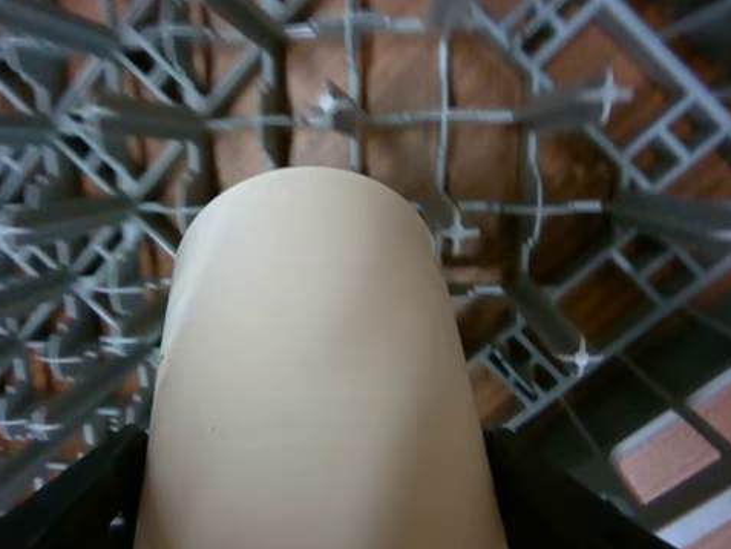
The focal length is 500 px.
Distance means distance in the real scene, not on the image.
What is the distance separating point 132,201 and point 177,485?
18.7cm

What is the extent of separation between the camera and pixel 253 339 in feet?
0.267

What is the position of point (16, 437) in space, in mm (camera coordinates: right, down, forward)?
(-192, 90, 254)

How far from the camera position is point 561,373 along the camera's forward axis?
0.238 m

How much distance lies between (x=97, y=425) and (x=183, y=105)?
0.613 ft

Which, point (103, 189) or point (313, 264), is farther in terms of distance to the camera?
point (103, 189)

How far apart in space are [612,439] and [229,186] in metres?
0.196

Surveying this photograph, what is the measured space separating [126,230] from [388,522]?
0.211 meters

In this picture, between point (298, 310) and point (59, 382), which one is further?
point (59, 382)

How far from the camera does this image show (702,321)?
0.717 feet

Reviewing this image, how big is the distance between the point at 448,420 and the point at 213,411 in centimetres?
3.8

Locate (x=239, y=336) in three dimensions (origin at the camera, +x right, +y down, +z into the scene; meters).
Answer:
(-0.021, 0.010, 0.082)

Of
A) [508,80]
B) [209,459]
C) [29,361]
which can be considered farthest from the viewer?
[29,361]

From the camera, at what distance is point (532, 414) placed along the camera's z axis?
244mm

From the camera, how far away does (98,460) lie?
0.238 feet

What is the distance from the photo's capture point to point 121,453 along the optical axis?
7.7 cm

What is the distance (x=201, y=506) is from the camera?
0.069 meters

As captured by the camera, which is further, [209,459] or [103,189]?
[103,189]

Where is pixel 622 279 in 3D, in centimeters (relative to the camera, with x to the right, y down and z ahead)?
(11.3, 0.2, 23.2)

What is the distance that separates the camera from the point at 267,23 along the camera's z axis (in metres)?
0.208

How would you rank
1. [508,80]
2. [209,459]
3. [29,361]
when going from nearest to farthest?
[209,459] < [508,80] < [29,361]

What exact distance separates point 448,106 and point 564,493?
0.180 meters

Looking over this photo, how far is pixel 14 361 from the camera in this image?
259mm
